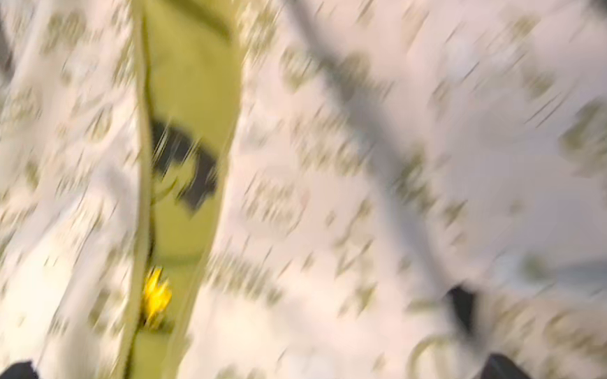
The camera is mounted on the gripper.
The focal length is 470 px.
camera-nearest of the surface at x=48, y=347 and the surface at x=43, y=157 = the surface at x=48, y=347
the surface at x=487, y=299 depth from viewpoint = 23cm
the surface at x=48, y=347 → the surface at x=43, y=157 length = 15cm
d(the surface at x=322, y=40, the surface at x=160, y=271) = 18cm
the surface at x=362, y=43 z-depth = 28cm
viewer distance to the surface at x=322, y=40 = 29cm
